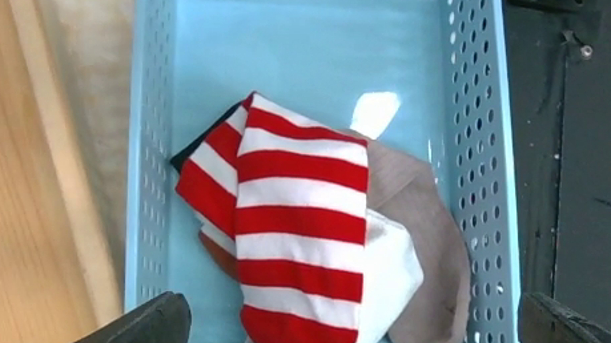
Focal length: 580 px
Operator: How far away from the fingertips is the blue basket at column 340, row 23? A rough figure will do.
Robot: 0.31 m.
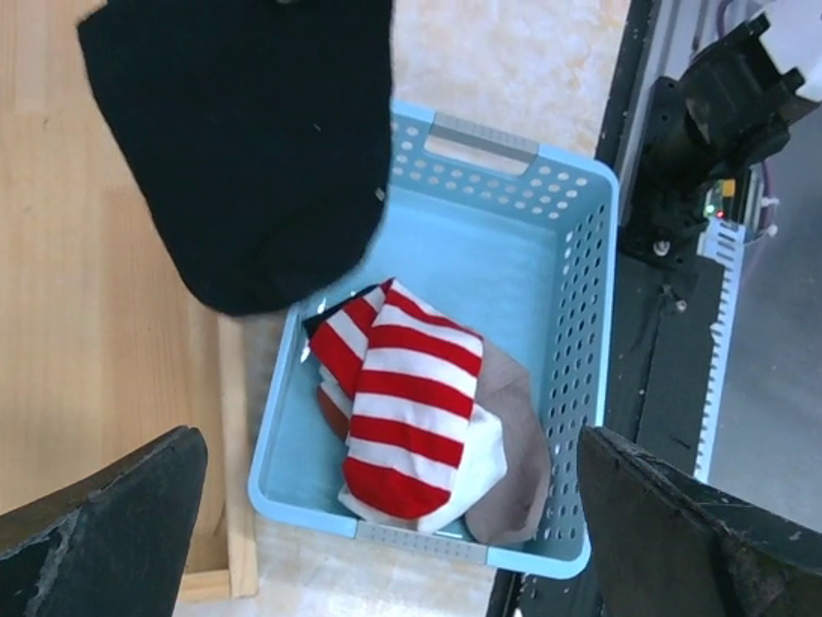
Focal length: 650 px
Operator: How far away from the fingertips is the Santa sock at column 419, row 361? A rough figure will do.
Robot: 0.26 m.
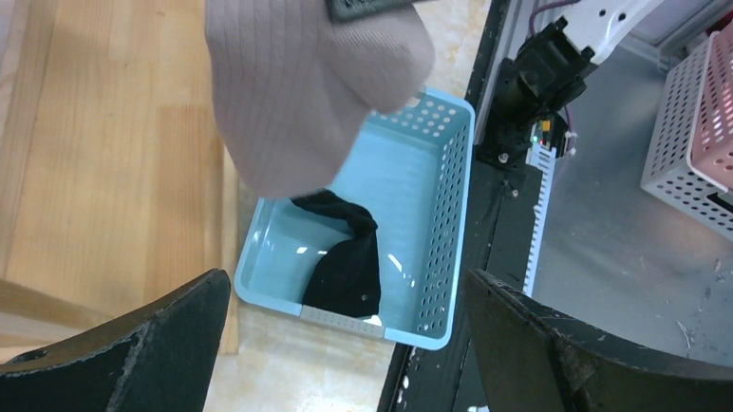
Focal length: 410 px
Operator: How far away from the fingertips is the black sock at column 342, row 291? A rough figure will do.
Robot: 0.30 m.
